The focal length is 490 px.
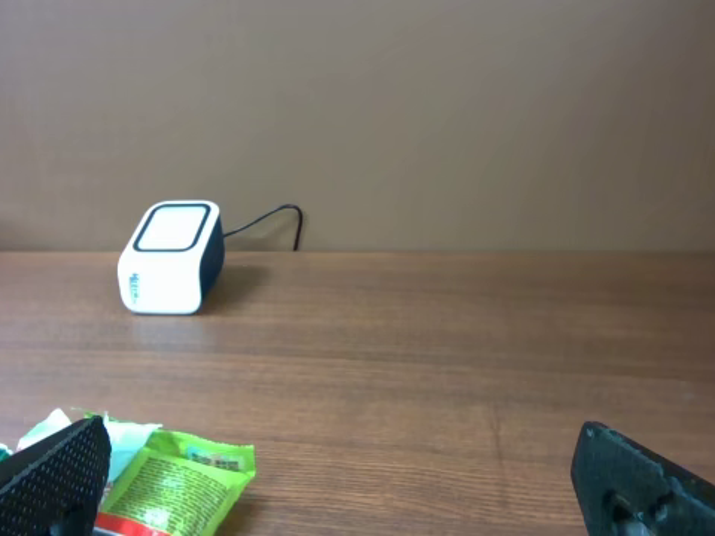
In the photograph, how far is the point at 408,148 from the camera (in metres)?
0.57

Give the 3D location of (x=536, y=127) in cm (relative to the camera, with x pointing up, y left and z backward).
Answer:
(16.0, -20.3, -55.3)

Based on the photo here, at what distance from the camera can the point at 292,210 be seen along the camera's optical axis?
24.43 inches

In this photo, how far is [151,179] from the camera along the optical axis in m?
0.62

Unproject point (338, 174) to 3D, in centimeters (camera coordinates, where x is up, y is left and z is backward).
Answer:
(11.5, 2.3, -59.6)

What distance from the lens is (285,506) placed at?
29.3 centimetres

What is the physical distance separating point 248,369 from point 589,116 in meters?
0.45

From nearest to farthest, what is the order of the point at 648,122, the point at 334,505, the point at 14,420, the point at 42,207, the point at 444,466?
the point at 334,505
the point at 444,466
the point at 14,420
the point at 648,122
the point at 42,207

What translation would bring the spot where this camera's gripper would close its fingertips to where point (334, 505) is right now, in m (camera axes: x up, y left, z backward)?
(-0.110, 0.011, -0.197)

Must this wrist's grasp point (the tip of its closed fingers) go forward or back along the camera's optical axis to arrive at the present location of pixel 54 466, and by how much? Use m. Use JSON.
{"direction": "back", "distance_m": 0.019}

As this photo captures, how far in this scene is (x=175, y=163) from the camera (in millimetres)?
606

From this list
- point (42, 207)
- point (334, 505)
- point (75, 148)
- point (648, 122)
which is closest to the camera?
point (334, 505)

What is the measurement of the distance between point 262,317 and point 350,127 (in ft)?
0.81

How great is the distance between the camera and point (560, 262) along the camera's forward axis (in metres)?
0.58

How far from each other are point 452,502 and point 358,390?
0.384 ft

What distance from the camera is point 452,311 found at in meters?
0.49

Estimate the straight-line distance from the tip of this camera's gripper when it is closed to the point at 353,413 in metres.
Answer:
0.28

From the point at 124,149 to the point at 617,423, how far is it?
1.985ft

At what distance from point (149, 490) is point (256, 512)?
67 millimetres

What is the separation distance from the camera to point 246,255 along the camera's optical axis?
0.63 metres

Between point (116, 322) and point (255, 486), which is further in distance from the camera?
point (116, 322)

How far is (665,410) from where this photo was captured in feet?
1.18

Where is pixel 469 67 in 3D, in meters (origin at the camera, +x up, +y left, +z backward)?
(0.219, -0.123, -0.530)

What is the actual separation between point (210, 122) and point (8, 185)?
0.31 metres

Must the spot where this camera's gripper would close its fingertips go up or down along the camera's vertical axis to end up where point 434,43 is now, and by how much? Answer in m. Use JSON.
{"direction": "up", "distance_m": 0.277}

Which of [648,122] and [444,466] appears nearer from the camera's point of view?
[444,466]

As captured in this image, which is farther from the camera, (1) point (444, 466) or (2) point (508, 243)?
(2) point (508, 243)
